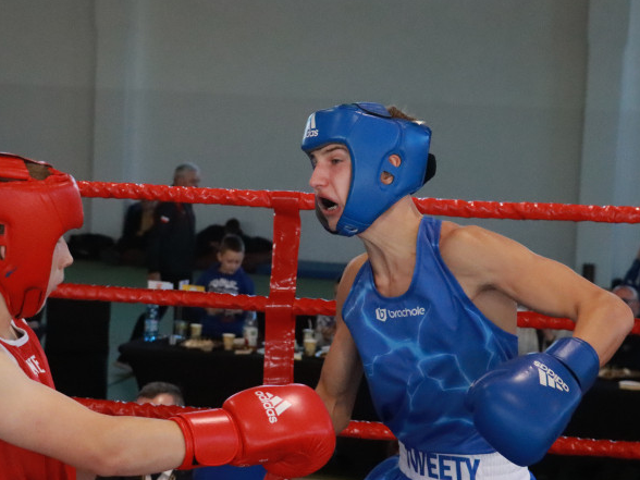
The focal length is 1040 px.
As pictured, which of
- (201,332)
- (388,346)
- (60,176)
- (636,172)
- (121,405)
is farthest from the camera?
(636,172)

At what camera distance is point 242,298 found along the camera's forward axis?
244cm

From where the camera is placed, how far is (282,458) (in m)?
1.65

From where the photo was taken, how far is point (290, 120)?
11058mm

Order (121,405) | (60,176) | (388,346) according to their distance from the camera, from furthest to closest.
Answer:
1. (121,405)
2. (388,346)
3. (60,176)

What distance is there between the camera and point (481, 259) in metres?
1.91

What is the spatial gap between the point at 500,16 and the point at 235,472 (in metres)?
8.98

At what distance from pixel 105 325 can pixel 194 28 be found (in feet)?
17.1

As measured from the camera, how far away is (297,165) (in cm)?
1119

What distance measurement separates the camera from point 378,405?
1967 millimetres

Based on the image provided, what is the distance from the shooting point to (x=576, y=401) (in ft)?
5.42

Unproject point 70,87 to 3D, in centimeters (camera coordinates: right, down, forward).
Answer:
(-270, -165, 1115)

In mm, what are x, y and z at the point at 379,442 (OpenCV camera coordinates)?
(342, 1170, 5997)

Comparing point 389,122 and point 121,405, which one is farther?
point 121,405

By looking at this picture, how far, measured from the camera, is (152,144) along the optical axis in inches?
441

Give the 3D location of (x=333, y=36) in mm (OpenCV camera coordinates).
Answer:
(134, -2076, 10727)

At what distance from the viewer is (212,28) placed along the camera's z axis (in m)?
10.9

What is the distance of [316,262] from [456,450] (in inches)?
366

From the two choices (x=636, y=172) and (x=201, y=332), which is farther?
(x=636, y=172)

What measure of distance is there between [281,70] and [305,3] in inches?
28.1

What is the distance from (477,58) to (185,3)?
10.1 ft

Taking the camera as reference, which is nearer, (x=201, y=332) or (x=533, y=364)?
(x=533, y=364)

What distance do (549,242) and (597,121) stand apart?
1.27 m
